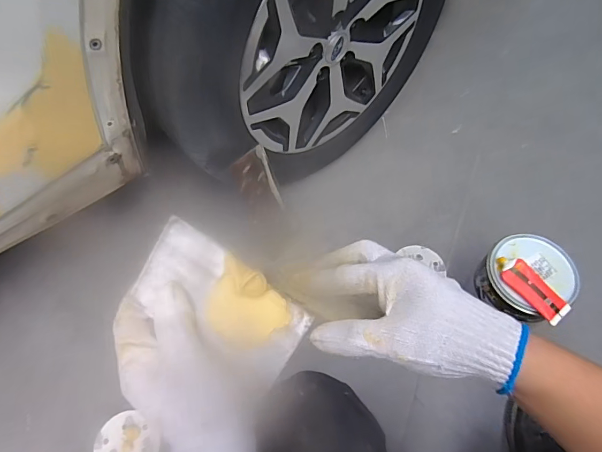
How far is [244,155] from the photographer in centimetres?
80.4

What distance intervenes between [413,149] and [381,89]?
19.7cm

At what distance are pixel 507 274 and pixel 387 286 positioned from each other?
1.777ft

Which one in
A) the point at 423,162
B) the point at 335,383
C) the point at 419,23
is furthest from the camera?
the point at 423,162

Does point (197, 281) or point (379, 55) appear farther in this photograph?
point (379, 55)

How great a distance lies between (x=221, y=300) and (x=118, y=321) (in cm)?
7.8

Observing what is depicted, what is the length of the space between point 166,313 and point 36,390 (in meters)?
0.749

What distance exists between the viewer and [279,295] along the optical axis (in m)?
0.327

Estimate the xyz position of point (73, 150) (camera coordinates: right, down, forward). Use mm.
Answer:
(-307, -101, 563)

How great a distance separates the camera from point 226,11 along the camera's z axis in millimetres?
578

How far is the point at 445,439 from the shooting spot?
76.9 centimetres

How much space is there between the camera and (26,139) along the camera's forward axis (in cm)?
49.7

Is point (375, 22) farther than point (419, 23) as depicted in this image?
No

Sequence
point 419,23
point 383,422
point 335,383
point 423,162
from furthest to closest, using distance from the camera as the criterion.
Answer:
point 423,162 > point 419,23 > point 383,422 > point 335,383

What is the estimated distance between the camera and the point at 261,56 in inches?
27.32

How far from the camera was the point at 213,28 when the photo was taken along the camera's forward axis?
58.2 cm

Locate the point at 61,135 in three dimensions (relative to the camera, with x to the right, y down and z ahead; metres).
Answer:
(-0.304, -0.115, 0.530)

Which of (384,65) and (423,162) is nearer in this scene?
(384,65)

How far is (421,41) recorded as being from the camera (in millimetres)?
1019

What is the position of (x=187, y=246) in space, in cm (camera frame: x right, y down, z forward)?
(-9.1, 1.6, 33.5)

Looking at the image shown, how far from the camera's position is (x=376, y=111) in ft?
3.632

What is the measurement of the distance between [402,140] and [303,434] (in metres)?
0.844

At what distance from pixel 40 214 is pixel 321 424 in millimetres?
505
